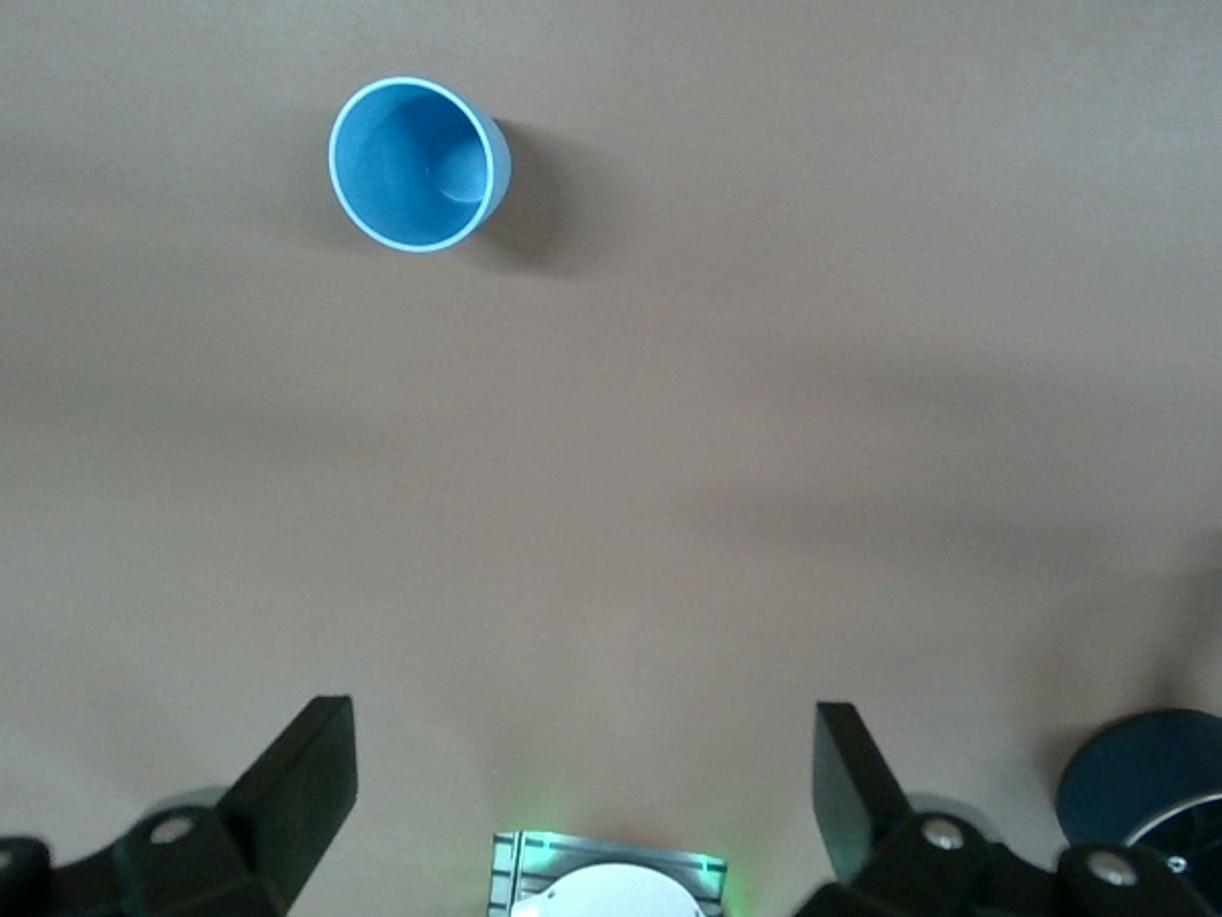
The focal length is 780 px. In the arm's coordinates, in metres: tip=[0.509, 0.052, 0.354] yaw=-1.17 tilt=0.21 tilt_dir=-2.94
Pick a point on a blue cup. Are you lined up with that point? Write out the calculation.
Blue cup: pixel (421, 160)
Going straight down, the gripper lands at: (643, 351)
Gap right in the image ~ -0.128 m
Gap up in the image ~ 0.117 m
Image right, in the arm's axes = (cos(yaw), sin(yaw)) = (cos(-1.17), sin(-1.17)) = (0.390, -0.921)
Image up, in the arm's axes = (-sin(yaw), cos(yaw)) = (0.921, 0.390)
Move = gap right * image right + gap up * image up = -0.128 * (0.390, -0.921) + 0.117 * (0.921, 0.390) = (0.058, 0.164) m
New position = tip + move = (0.509, 0.052) + (0.058, 0.164) = (0.567, 0.216) m
Distance to move = sqrt(0.058**2 + 0.164**2) = 0.174 m
Lined up (within 0.02 m)? 0.174 >= 0.02, so no
